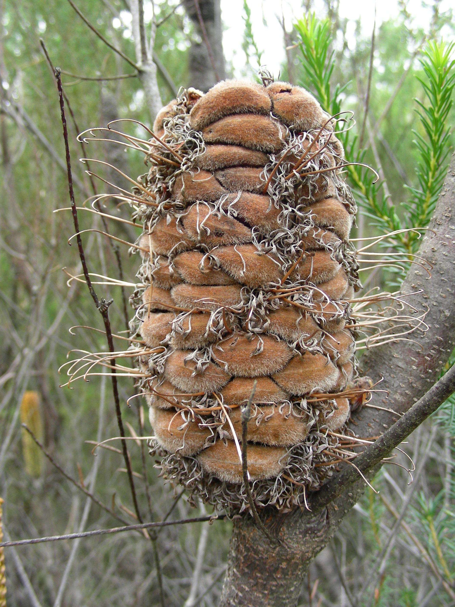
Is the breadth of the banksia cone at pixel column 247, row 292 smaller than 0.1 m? yes
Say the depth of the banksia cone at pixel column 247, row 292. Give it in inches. about 7.6 in
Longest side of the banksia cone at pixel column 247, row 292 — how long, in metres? about 0.135 m
